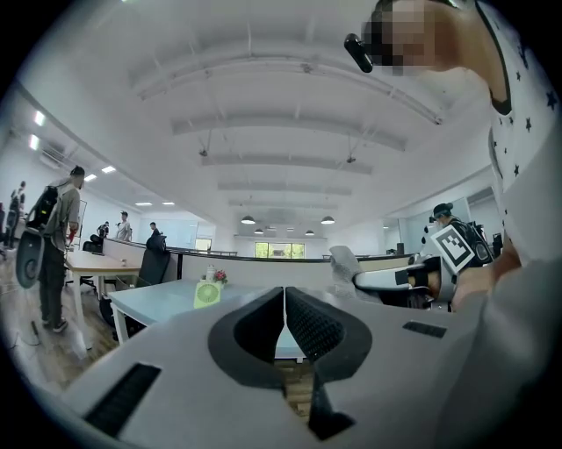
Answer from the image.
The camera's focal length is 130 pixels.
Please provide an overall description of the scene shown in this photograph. The photograph shows a spacious indoor room with a white ceiling, tables and low partitions, viewed through a wide-angle lens with dark gripper jaws in the foreground. Several people are present, including one close to the camera on the right and others standing farther away. A small green object and some flowers rest on a light-coloured table.
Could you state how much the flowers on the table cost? The price of the flowers cannot be determined from the photograph.
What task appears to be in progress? Operating a gripper near a table.
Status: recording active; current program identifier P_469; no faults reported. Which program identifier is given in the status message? The program identifier given is P_469.
Who's farther from the camera here, the small green fan at pixel [208, 294] or pixel [177, 217]? Answer in a sentence. Pixel [177, 217] is the more distant one.
